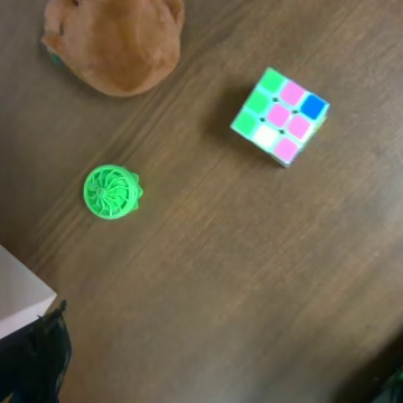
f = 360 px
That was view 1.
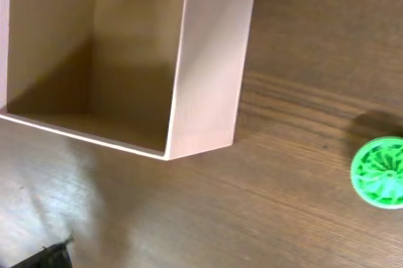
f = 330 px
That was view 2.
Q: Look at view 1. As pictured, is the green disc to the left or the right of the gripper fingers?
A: Left
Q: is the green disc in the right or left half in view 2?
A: Right
